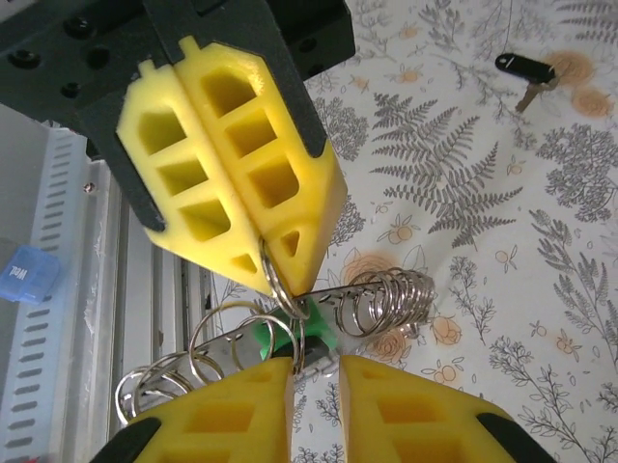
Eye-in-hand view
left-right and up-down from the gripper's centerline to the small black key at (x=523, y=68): 18.1 cm right, 6.3 cm up
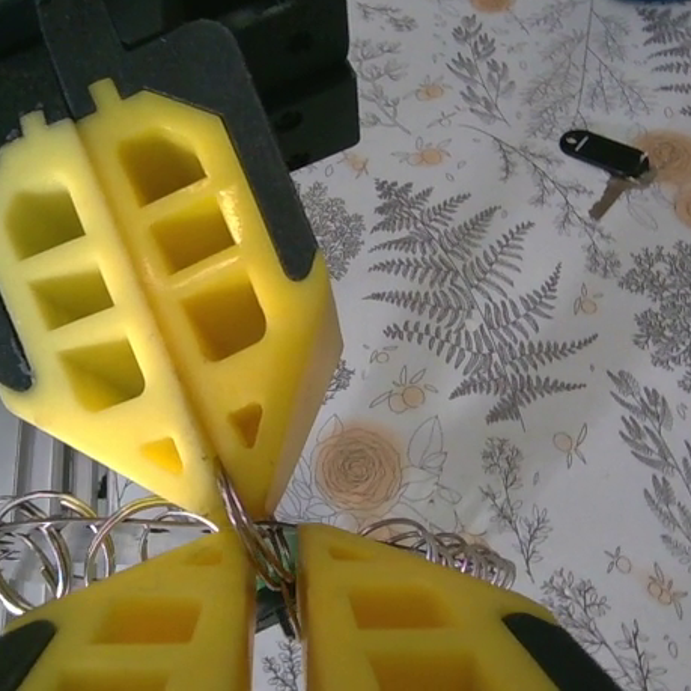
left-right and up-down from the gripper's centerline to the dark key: 19.0 cm right, 2.3 cm up
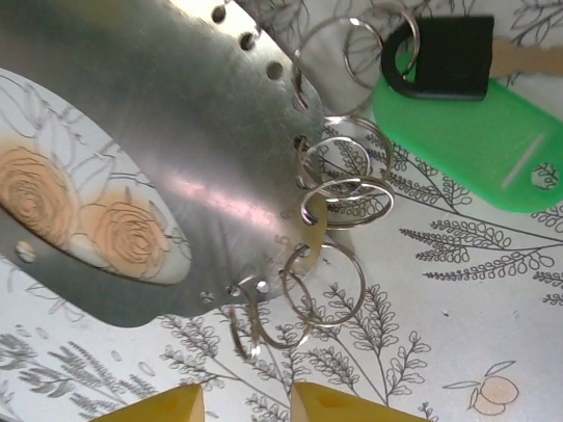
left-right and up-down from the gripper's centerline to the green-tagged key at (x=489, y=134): 5.3 cm right, 5.7 cm up
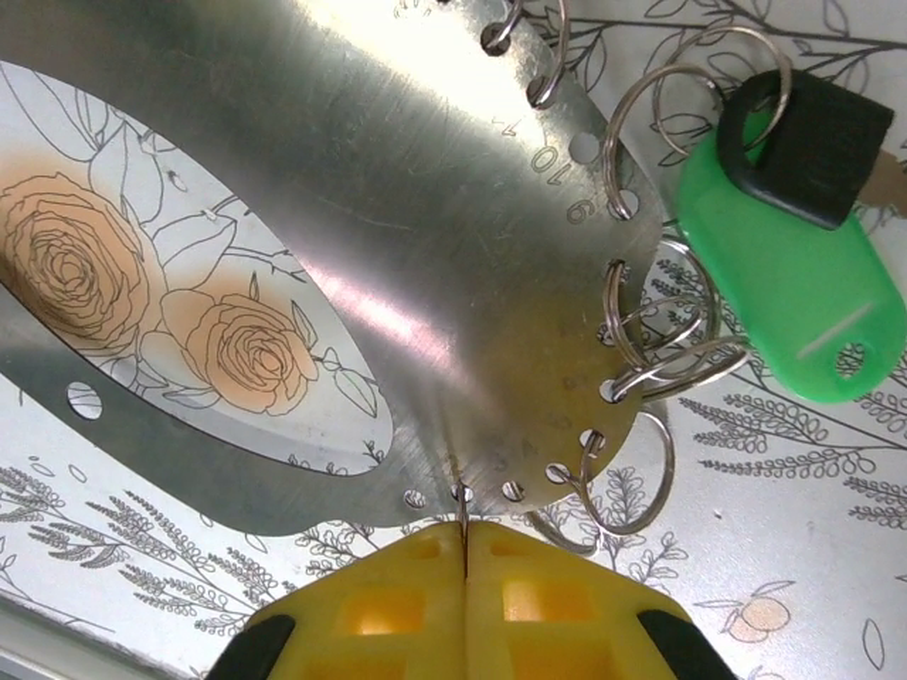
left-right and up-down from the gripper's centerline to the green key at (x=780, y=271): 4.6 cm right, 4.7 cm up
